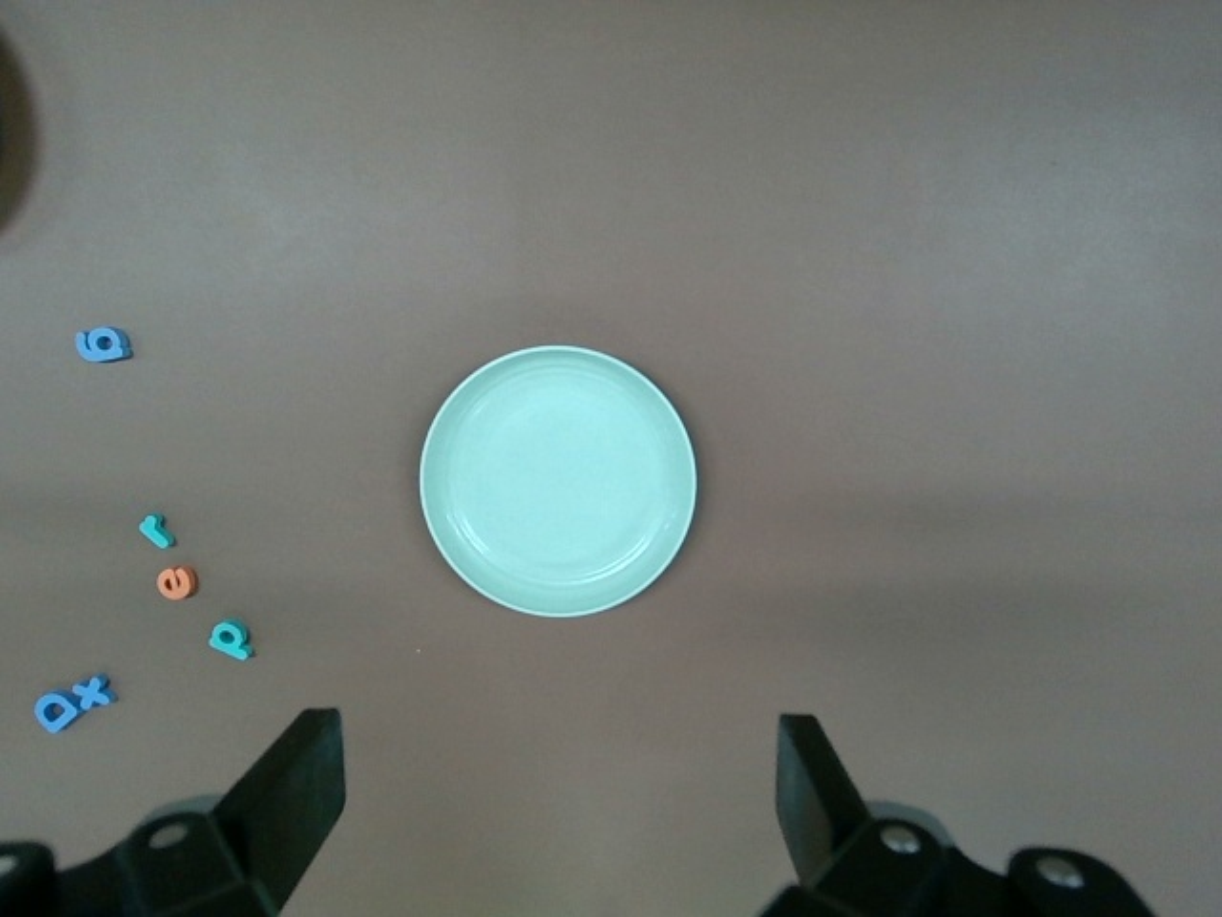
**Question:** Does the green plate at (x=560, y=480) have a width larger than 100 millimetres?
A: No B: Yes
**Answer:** B

